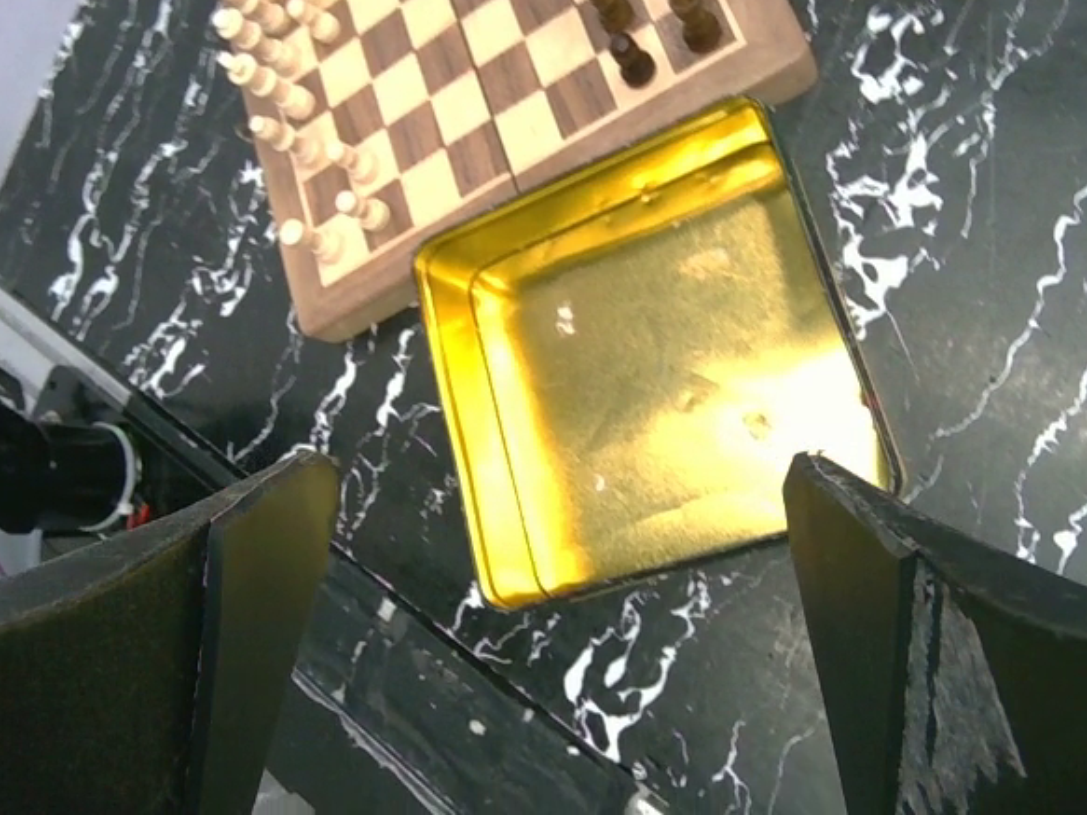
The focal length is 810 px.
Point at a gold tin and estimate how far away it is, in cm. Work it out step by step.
Location: (647, 366)
Endpoints: (449, 428), (829, 290)
Size in the image = sqrt((829 - 449)^2 + (428 - 290)^2) = 404 px
True size ≈ 17.5 cm
Distance from the camera = focal length * true size / size in the image = 810 * 17.5 / 404 = 35.1 cm
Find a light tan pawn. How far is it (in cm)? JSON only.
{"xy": [308, 13], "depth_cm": 43.3}
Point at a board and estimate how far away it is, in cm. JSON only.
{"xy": [461, 82], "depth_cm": 40.5}
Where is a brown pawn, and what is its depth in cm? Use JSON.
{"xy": [703, 30], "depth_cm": 34.6}
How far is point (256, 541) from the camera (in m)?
0.114
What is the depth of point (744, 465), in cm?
34.5
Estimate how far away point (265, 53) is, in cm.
44.3
